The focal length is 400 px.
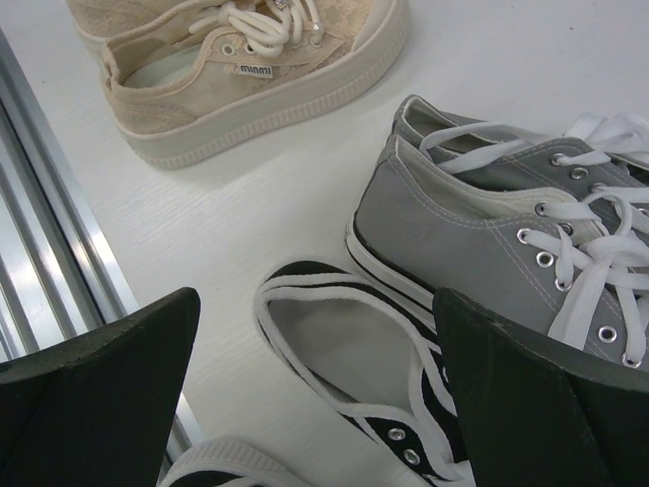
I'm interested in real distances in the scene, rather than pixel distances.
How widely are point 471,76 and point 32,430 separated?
0.353 m

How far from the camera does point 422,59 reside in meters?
0.332

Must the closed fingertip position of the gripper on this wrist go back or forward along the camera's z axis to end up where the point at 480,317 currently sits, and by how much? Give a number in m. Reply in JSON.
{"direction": "back", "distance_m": 0.036}

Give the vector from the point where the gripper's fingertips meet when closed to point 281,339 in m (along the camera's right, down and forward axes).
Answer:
(-0.019, 0.029, 0.060)

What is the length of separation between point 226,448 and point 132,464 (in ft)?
0.562

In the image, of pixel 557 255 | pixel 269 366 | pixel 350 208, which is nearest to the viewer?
pixel 557 255

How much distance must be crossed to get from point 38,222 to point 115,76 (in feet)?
0.494

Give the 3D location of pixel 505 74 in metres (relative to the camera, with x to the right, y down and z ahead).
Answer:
(0.148, -0.141, 0.322)

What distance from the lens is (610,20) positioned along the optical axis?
0.327m

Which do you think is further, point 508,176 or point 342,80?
point 342,80

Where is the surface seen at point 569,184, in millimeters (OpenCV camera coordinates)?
(139, -36, 224)

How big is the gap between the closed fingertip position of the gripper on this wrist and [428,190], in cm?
12.0

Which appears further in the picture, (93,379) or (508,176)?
(508,176)

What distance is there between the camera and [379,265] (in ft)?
0.800

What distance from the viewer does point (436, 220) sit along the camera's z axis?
0.743 feet

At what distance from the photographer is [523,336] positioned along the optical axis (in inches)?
3.89

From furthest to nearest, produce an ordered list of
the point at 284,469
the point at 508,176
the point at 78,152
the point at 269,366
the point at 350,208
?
1. the point at 78,152
2. the point at 350,208
3. the point at 269,366
4. the point at 284,469
5. the point at 508,176

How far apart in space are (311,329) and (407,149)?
140 mm

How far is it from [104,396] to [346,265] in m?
0.220

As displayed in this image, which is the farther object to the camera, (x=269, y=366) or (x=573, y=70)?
(x=573, y=70)

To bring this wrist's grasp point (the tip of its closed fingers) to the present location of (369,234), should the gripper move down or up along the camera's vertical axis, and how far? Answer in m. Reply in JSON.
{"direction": "up", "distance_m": 0.028}

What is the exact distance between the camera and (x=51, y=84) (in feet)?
1.165

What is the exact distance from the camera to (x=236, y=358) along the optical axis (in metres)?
0.286

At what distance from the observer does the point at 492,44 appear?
0.330m

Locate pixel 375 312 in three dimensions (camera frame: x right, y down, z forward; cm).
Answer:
(3.7, 4.7, 28.5)

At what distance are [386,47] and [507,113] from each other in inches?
4.29

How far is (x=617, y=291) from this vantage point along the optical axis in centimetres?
20.2
